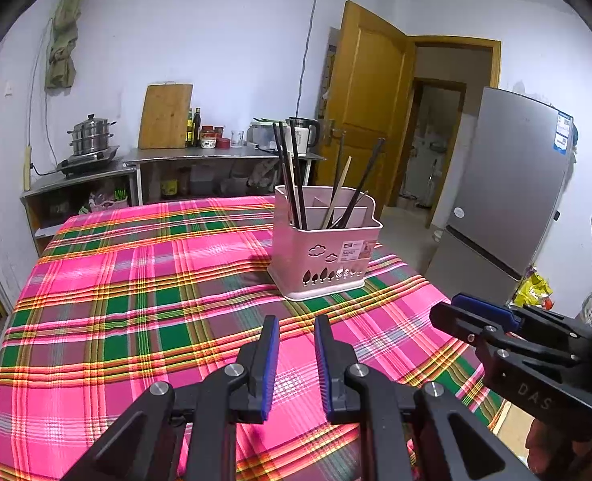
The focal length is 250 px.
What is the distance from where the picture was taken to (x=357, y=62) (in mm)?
1373

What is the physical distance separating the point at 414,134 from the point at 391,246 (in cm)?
212.3

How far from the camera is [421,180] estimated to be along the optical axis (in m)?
3.646

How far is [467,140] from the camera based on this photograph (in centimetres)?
223.0

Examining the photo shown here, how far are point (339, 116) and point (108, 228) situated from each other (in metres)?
1.548

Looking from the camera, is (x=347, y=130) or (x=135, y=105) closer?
(x=135, y=105)

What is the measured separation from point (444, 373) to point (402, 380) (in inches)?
2.77

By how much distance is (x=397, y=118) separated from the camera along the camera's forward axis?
179.2 cm

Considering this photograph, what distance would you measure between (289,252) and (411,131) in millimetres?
3641

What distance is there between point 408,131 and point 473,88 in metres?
1.242

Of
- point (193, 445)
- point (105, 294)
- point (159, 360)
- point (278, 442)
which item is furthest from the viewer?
point (105, 294)

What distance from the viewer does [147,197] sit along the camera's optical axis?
137.5cm

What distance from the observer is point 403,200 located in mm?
3534

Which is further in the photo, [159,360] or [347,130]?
[347,130]

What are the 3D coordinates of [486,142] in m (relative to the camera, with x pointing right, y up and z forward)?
(0.874, 0.476, 0.823)

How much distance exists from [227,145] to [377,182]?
127.1 centimetres

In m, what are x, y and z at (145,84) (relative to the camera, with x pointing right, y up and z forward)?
(-0.977, 1.041, 1.148)

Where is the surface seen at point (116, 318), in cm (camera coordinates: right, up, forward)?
(-23.9, -9.9, 25.2)

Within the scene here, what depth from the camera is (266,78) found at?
1515 millimetres

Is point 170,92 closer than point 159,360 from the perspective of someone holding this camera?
No

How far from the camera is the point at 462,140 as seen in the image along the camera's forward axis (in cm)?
230.3

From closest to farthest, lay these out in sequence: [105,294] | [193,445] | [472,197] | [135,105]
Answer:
[193,445]
[105,294]
[472,197]
[135,105]

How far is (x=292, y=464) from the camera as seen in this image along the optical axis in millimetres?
149
